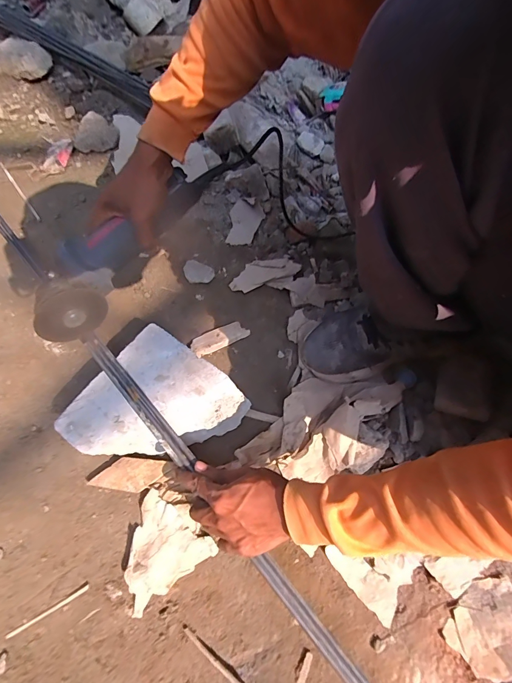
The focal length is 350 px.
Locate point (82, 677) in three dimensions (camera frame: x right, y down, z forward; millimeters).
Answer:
(-208, 402, 420)

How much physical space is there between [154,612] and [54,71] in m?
1.25

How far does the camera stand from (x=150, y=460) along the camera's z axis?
1.666 feet

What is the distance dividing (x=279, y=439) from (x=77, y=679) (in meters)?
0.37

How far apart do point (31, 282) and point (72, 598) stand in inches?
20.75

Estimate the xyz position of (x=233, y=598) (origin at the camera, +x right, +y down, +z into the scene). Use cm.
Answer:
(-2.8, 32.6, 44.6)

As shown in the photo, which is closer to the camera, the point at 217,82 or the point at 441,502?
the point at 441,502

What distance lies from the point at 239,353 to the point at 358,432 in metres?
0.23

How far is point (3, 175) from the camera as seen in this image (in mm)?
805

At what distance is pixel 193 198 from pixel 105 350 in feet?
0.83

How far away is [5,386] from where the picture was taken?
0.58 m

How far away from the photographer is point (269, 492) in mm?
370

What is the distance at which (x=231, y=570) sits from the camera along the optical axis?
459mm

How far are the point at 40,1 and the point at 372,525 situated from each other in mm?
1662

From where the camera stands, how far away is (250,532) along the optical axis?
0.37m

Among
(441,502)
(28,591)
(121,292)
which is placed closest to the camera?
(441,502)

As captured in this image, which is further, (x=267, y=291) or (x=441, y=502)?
(x=267, y=291)

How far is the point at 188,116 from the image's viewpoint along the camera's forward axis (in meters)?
0.42

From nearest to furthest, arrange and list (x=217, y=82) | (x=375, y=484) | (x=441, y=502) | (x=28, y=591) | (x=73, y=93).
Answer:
(x=441, y=502), (x=375, y=484), (x=217, y=82), (x=28, y=591), (x=73, y=93)

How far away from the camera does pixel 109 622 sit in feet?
1.45

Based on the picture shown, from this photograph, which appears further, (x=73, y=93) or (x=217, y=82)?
(x=73, y=93)

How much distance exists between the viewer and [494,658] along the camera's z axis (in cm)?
41.5

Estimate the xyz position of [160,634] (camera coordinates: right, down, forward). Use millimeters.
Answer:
(-117, 360, 432)
